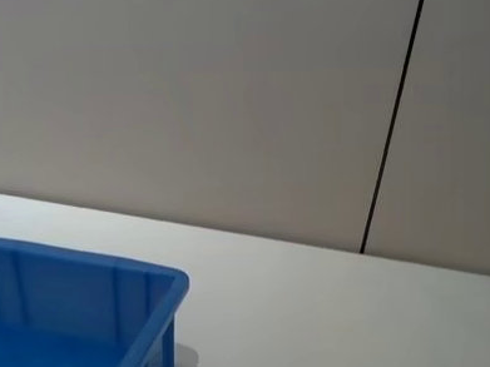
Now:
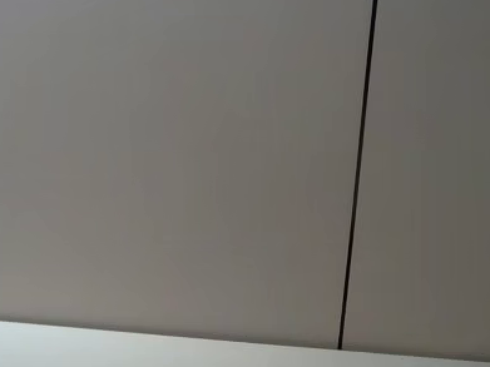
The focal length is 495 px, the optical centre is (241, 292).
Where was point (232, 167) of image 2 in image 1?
[272, 41]
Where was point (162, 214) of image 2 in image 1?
[190, 90]
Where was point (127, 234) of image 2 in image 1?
[150, 110]
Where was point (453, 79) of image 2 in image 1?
out of view
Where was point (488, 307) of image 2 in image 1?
out of view
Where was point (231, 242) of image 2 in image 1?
[261, 128]
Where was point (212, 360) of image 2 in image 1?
[230, 251]
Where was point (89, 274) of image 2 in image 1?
[108, 152]
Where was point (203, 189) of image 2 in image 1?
[237, 65]
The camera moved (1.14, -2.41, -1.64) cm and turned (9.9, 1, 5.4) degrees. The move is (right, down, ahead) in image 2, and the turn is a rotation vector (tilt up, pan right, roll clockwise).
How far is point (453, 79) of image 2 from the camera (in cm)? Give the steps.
Match in image 1: out of view, so can't triangulate
Estimated depth ~ 43.9 cm
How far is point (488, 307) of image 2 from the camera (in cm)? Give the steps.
Match in image 1: out of view, so can't triangulate
Estimated depth ~ 51.4 cm
